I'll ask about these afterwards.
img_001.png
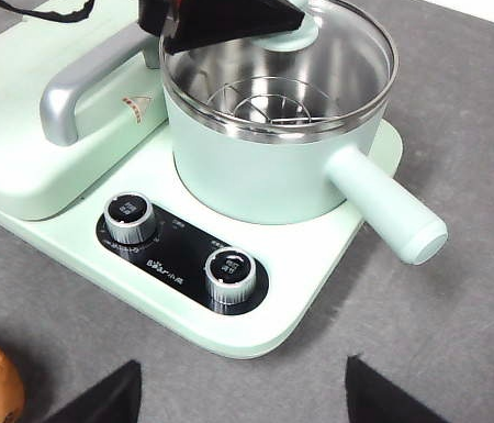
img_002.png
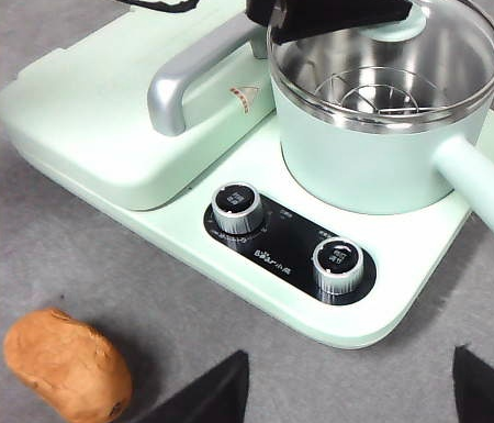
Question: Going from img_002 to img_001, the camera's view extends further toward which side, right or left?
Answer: Right.

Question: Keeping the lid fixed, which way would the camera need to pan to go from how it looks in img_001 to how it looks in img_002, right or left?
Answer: Left.

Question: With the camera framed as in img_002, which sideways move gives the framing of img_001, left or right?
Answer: Right.

